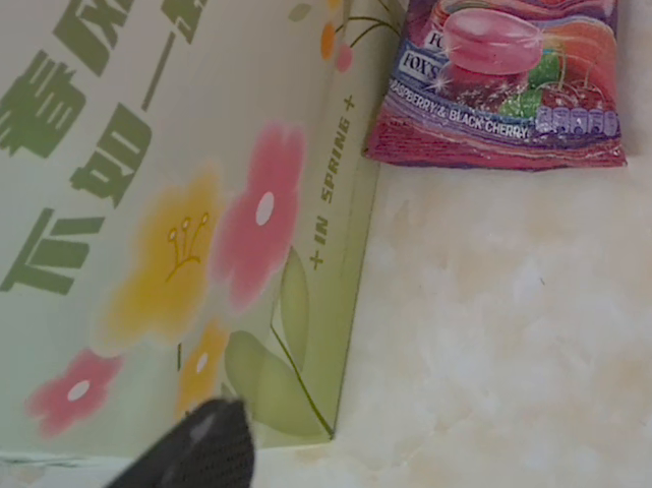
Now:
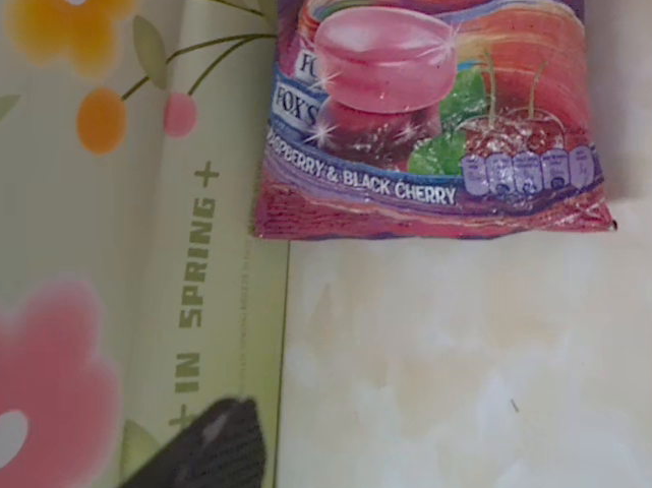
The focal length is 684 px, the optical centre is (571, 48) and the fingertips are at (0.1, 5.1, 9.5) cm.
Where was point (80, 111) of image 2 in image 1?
[323, 31]
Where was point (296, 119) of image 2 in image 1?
[420, 74]
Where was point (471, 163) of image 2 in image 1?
[543, 111]
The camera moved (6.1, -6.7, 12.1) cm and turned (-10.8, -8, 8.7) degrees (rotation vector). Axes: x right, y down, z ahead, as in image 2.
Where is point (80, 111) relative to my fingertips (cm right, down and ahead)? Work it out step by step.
Same point in image 1: (323, 31)
Lens distortion: small
Without the rotation = (323, 31) rotated by (10.8, 8, -8.7) degrees = (414, -66)
Disparity in x = 414 - 80 = 334 px
Pixels from centre = 414 - 571 = -157 px
Depth = (focal length * move right - pixels from centre * move ahead) / disparity = (684 * 6.1 - (-157) * 12.1) / 334 = (4172.4 - (-1899.7)) / 334 = 6072.1 / 334 = 18.2 cm
Right of the camera = (x - centre x) * depth / focal length = (80 - 571) * 18.2 / 684 = -13.1 cm
Down from the camera = (y - centre y) * depth / focal length = (111 - 48) * 18.2 / 684 = 1.7 cm
Offset = (right, down, depth) - fingertips = (-13.1, 1.7, 18.2) - (0.1, 5.1, 9.5) = (-13.2, -3.4, 8.7) cm
If I closed now, would that point be between the fingertips? no
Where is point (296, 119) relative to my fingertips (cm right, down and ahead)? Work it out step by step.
Same point in image 1: (420, 74)
Lens distortion: small
Without the rotation = (420, 74) rotated by (10.8, 8, -8.7) degrees = (513, -39)
Disparity in x = 513 - 296 = 217 px
Pixels from centre = 513 - 571 = -58 px
Depth = (focal length * move right - pixels from centre * move ahead) / disparity = (684 * 6.1 - (-58) * 12.1) / 217 = (4172.4 - (-701.8)) / 217 = 4874.2 / 217 = 22.5 cm
Right of the camera = (x - centre x) * depth / focal length = (296 - 571) * 22.5 / 684 = -9.0 cm
Down from the camera = (y - centre y) * depth / focal length = (119 - 48) * 22.5 / 684 = 2.3 cm
Offset = (right, down, depth) - fingertips = (-9.0, 2.3, 22.5) - (0.1, 5.1, 9.5) = (-9.1, -2.8, 13.0) cm
If I closed now, would that point be between the fingertips? no
